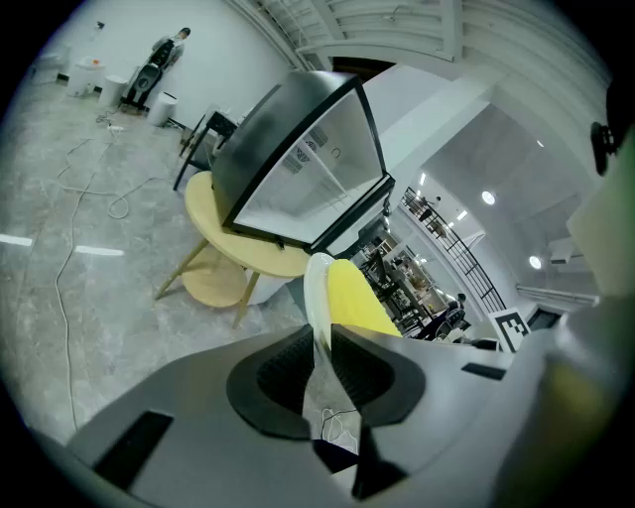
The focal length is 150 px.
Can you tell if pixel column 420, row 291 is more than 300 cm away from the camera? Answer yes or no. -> no
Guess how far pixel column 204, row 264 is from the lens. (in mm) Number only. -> 681
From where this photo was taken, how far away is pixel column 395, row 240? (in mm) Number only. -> 5499
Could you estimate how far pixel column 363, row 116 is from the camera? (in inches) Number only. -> 11.4
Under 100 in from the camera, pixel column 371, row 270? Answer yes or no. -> yes
